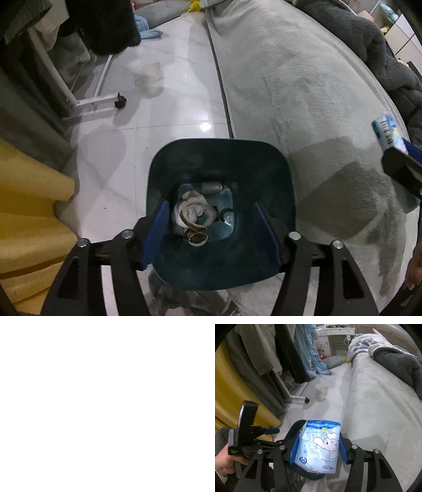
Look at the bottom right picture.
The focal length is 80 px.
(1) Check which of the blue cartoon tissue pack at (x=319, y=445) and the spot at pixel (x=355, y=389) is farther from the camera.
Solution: The spot at pixel (x=355, y=389).
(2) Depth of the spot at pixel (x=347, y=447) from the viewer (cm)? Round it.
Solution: 8 centimetres.
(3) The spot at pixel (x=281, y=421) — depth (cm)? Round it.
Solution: 74 centimetres.
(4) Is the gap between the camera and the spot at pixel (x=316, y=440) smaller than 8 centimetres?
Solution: Nope.
